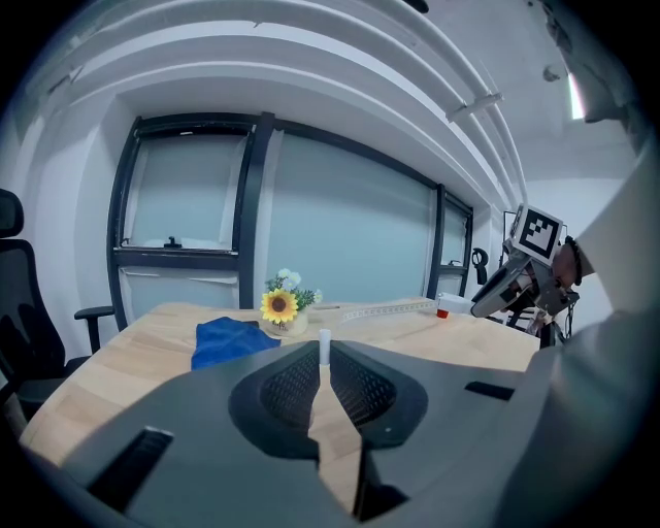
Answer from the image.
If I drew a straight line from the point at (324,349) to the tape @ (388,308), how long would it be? It comes to 65.8 centimeters.
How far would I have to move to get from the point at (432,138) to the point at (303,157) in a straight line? Approximately 98.8 centimeters.
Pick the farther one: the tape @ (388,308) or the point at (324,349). It's the tape @ (388,308).
